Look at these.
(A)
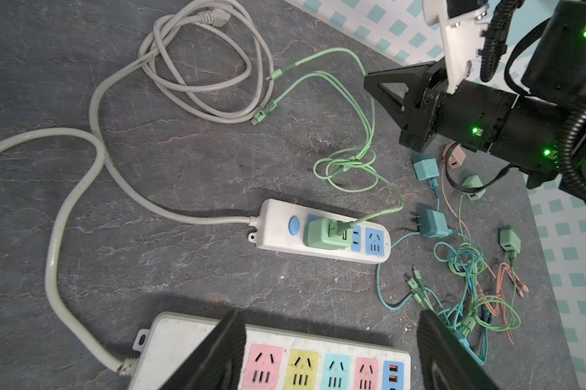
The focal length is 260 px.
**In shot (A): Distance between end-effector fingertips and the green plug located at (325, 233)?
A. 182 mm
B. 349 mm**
A

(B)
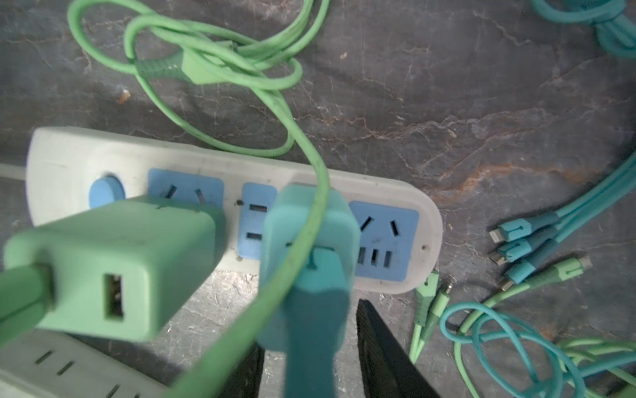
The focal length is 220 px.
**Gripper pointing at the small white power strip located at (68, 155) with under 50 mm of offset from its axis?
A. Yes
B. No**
B

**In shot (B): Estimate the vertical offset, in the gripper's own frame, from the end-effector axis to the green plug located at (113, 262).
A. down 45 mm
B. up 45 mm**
B

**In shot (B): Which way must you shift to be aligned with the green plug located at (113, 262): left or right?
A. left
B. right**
A

